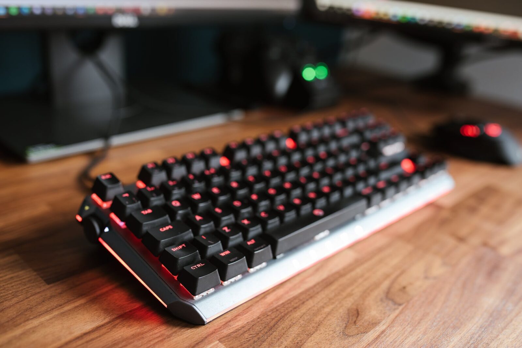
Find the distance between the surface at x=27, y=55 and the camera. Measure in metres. Maybe 0.735 metres.
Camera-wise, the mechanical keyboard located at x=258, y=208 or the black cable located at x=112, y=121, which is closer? The mechanical keyboard, I think.
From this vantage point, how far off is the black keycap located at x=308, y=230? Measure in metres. Looks like 0.489 metres.
